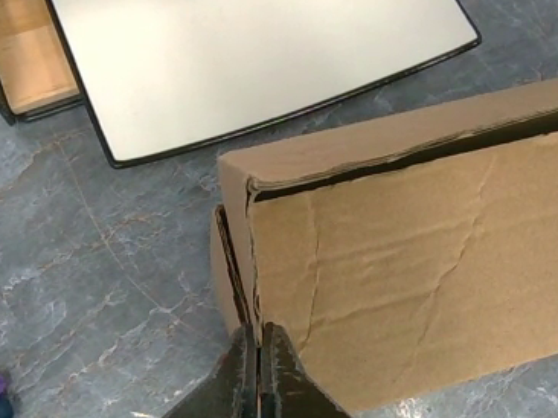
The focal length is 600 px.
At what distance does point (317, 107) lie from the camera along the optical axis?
0.332 m

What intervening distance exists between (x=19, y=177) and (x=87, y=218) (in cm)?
4.6

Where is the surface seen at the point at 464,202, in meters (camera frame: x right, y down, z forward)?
(0.049, -0.002, 0.159)

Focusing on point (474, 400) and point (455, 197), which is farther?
point (474, 400)

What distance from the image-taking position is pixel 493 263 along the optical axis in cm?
15.8

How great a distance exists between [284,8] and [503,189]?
223 mm

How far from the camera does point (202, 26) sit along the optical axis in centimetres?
34.0

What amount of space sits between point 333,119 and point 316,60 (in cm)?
3.9

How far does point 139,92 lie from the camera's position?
12.63 inches

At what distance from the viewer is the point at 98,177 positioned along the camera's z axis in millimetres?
340

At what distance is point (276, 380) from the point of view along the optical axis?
4.12 inches

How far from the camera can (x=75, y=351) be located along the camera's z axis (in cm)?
31.4

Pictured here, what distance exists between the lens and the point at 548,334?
6.15 inches

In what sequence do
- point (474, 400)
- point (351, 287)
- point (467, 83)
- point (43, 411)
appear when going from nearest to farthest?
point (351, 287) < point (43, 411) < point (474, 400) < point (467, 83)

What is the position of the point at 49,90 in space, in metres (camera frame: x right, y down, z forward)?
(-0.127, -0.065, 0.334)

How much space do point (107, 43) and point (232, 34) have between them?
0.223 ft

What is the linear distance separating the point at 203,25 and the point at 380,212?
0.724 ft

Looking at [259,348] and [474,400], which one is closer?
[259,348]

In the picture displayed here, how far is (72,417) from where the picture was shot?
12.01 inches

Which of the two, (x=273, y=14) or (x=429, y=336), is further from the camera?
(x=273, y=14)

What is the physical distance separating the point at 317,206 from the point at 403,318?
0.121 feet

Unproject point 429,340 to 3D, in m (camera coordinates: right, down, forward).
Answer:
(0.039, 0.035, 0.155)

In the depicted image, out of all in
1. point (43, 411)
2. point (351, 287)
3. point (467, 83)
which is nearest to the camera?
point (351, 287)
